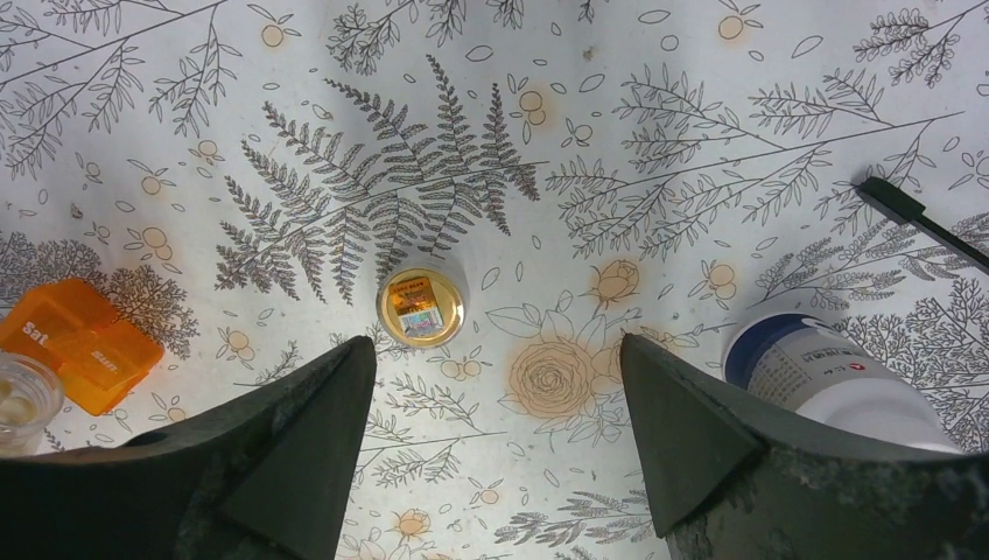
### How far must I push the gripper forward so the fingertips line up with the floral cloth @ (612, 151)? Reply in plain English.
0.091 m more.

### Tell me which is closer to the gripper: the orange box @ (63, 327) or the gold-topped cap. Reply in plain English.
closer: the gold-topped cap

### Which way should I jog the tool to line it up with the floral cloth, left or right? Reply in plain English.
right

